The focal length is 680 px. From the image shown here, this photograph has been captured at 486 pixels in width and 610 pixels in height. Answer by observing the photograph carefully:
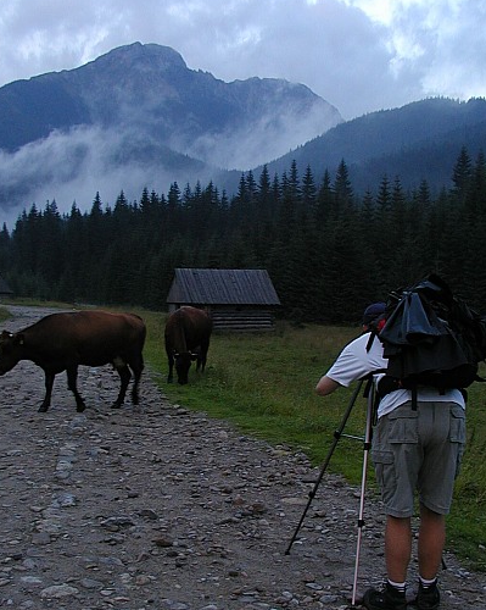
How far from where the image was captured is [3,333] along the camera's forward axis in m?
12.6

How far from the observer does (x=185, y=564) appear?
17.6 ft

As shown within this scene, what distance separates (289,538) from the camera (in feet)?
19.9

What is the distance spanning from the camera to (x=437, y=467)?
4.48 m

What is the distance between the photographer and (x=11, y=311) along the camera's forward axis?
1784 inches

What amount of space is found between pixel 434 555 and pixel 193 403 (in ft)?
29.6

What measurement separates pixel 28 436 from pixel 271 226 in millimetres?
70322

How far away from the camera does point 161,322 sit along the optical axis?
44.0 meters

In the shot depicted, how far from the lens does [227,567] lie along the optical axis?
210 inches

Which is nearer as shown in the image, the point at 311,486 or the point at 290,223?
the point at 311,486

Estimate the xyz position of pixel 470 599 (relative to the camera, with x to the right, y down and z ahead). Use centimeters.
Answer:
(163, 211, 483)

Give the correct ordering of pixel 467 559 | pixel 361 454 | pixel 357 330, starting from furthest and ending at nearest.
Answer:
pixel 357 330
pixel 361 454
pixel 467 559

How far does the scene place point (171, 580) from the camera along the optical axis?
16.5ft

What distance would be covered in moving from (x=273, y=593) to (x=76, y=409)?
7960 mm

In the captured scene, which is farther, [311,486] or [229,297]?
[229,297]

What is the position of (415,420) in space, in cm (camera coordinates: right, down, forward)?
(112, 75, 438)

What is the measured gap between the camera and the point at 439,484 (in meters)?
4.49

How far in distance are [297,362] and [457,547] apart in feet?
71.3

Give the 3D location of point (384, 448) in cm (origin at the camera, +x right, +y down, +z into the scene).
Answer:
(94, 95, 448)

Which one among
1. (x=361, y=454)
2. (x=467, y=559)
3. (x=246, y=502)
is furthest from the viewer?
(x=361, y=454)

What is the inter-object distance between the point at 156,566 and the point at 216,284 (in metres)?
39.7

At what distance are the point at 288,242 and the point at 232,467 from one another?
63880 mm

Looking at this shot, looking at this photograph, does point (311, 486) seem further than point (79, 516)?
Yes
